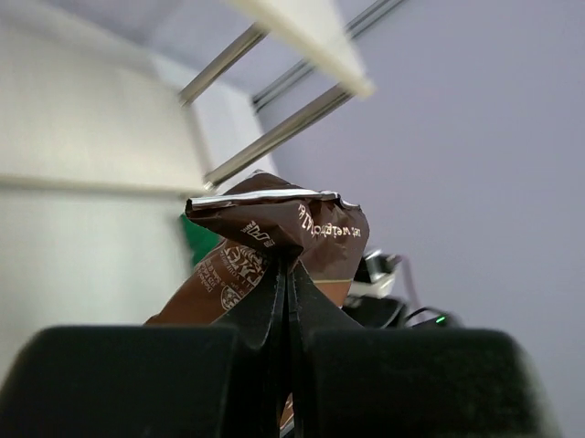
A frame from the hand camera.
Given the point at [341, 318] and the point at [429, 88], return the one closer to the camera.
Of the point at [341, 318] and the point at [429, 88], nearest the camera position is the point at [341, 318].
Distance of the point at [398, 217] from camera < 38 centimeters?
no
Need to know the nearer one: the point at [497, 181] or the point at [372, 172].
Between the point at [497, 181] and the point at [372, 172], the one more in the foreground is the point at [497, 181].
